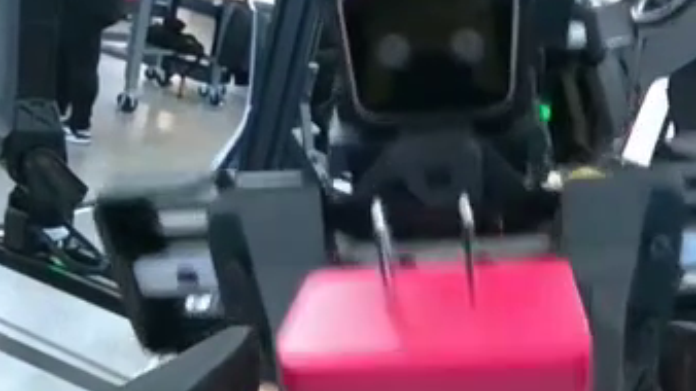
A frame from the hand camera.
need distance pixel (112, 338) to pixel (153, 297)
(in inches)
84.1in

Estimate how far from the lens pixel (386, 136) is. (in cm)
18.2cm

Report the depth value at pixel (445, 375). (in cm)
9.1cm

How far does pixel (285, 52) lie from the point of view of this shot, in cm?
59.7cm

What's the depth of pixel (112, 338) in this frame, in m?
2.173m

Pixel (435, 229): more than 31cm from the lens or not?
nope

